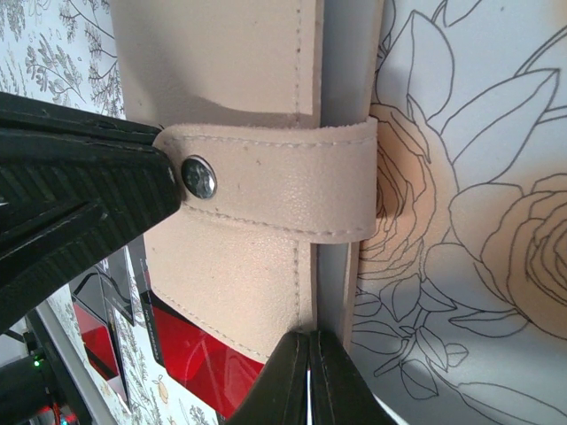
How far off is the snap at <199, 178> from whoever took this picture? I need it in centimeters.
~8.2 centimeters
Camera distance of the spot at <39, 211>? I need it in centimeters.
~9.2 centimeters
What's the 3D distance the snap at <199, 178> to the spot at <556, 365>? I need it in centimeters.
~7.3 centimeters
Depth comparison between the spot at <296, 137> and the spot at <86, 370>: which is farther?
the spot at <86, 370>
